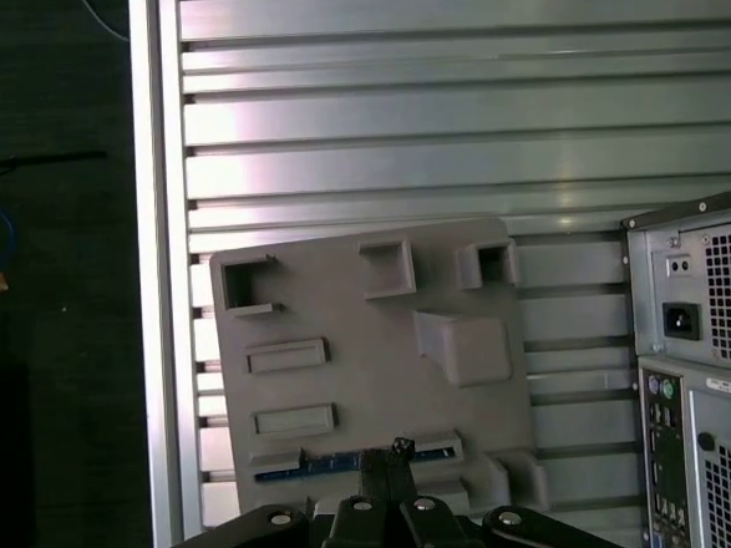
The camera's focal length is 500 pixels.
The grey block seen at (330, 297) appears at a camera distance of 0.355m.
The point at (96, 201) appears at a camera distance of 1.182m.
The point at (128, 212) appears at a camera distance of 1.180m.
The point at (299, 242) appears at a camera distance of 0.356m.
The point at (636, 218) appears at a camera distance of 0.351m.
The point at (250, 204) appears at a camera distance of 0.364m.
